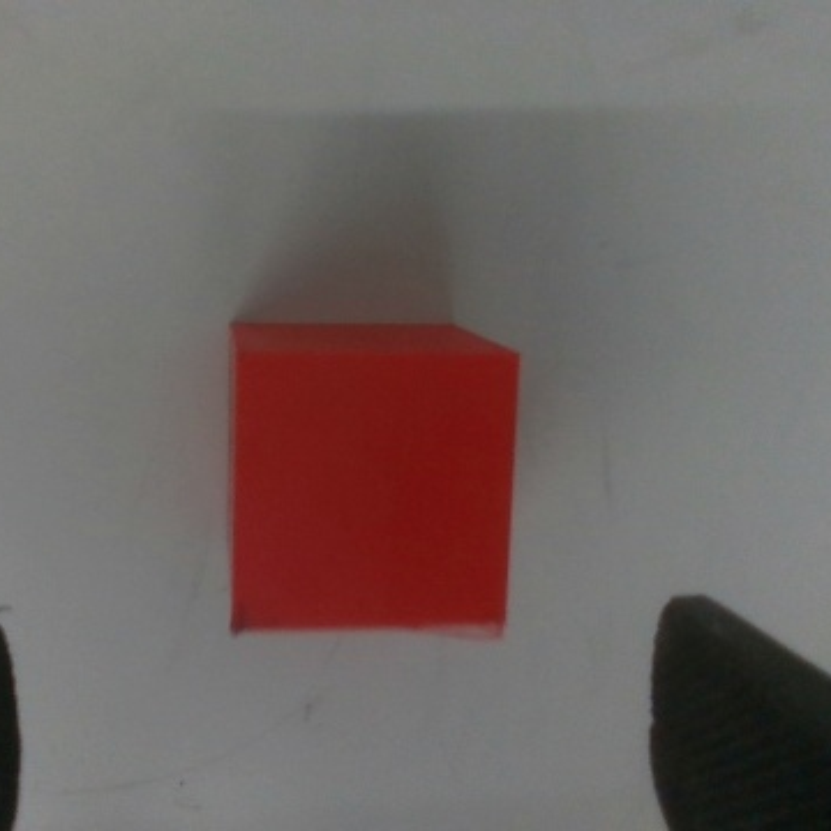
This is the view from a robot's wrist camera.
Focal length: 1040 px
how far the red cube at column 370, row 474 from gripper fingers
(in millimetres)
About 56 millimetres from the red cube at column 370, row 474.
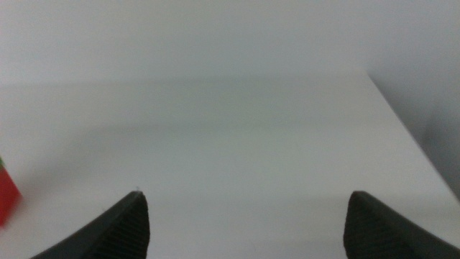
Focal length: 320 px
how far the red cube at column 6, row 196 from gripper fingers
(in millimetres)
About 342 millimetres from the red cube at column 6, row 196.
